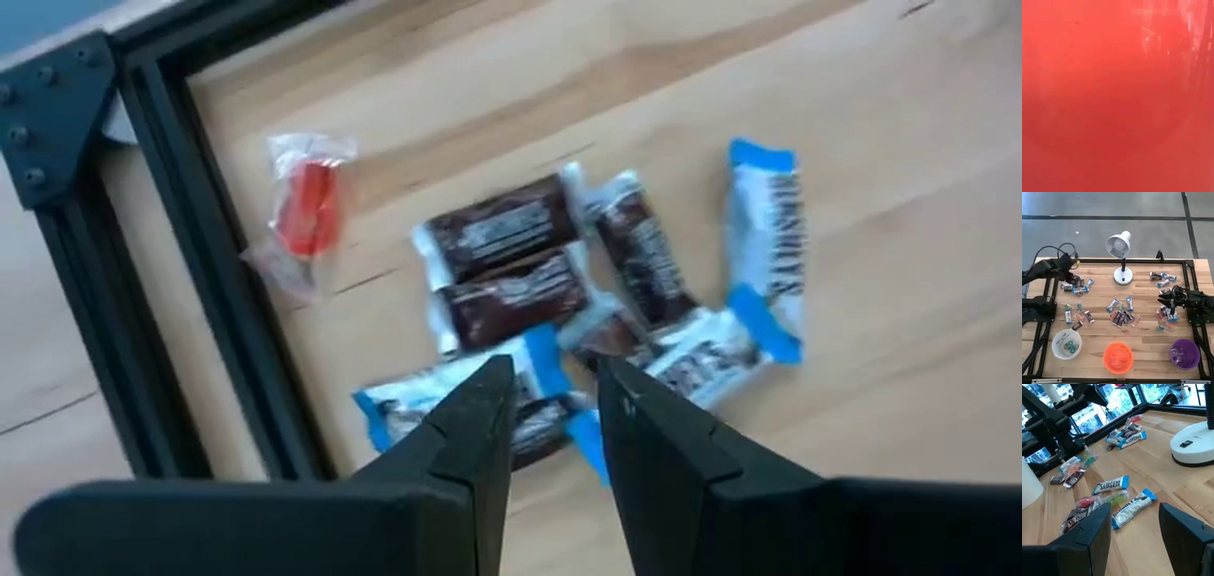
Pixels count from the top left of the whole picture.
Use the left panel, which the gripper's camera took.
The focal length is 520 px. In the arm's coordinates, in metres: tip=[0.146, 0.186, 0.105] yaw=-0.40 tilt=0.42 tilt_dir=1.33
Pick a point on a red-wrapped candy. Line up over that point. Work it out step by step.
Red-wrapped candy: at (303, 208)
Going straight down, the gripper lands at: (558, 355)
Error right in the picture ≈ -0.115 m
Error up in the picture ≈ 0.066 m
Picture right, in the arm's axes = (cos(yaw), sin(yaw)) = (cos(-0.40), sin(-0.40)) = (0.921, -0.389)
Picture up, in the arm's axes = (-sin(yaw), cos(yaw)) = (0.389, 0.921)
Move = error right · picture right + error up · picture up = -0.115 · (0.921, -0.389) + 0.066 · (0.389, 0.921) = (-0.080, 0.106) m
Goal = tip + move = (0.146, 0.186) + (-0.080, 0.106) = (0.066, 0.292) m
Distance to move = √((-0.080)² + 0.106²) = 0.133 m
Lined up before the move (within 0.02 m)? 0.133 ≥ 0.02, so no
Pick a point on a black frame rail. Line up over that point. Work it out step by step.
Black frame rail: at (191, 255)
Going straight down, the gripper lands at: (558, 355)
Error right in the picture ≈ -0.159 m
Error up in the picture ≈ 0.043 m
Picture right, in the arm's axes = (cos(yaw), sin(yaw)) = (cos(-0.40), sin(-0.40)) = (0.921, -0.389)
Picture up, in the arm's axes = (-sin(yaw), cos(yaw)) = (0.389, 0.921)
Move = error right · picture right + error up · picture up = -0.159 · (0.921, -0.389) + 0.043 · (0.389, 0.921) = (-0.130, 0.101) m
Goal = tip + move = (0.146, 0.186) + (-0.130, 0.101) = (0.016, 0.287) m
Distance to move = √((-0.130)² + 0.101²) = 0.165 m
Lined up before the move (within 0.02 m)? 0.165 ≥ 0.02, so no
